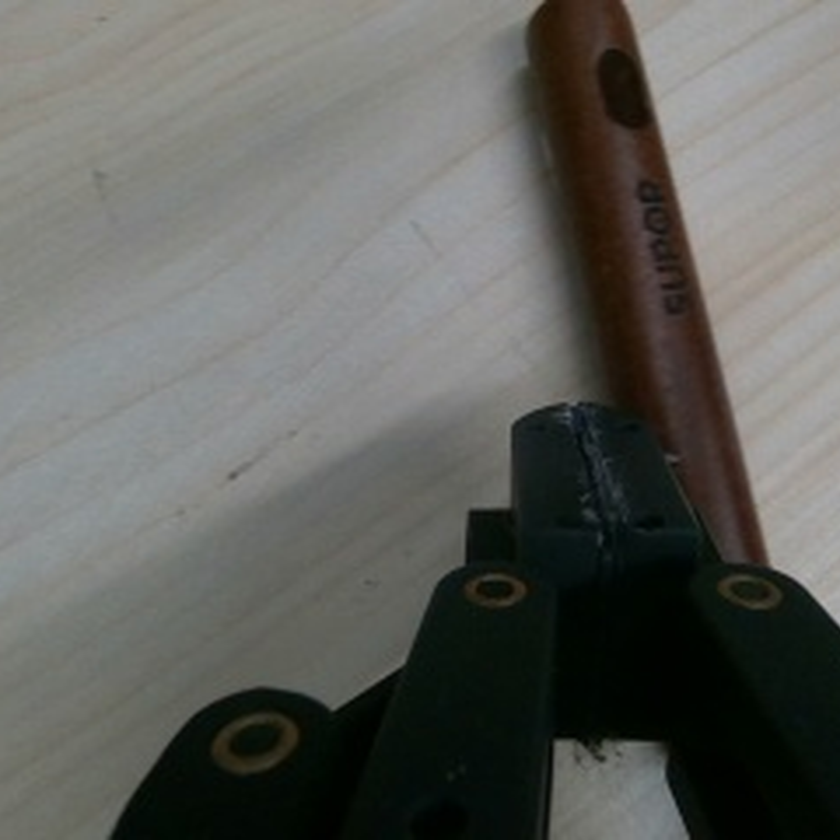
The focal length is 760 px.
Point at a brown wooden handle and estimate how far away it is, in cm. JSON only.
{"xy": [659, 351], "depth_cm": 9.8}
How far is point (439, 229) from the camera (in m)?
0.127
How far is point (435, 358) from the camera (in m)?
0.123
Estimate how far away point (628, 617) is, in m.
0.079
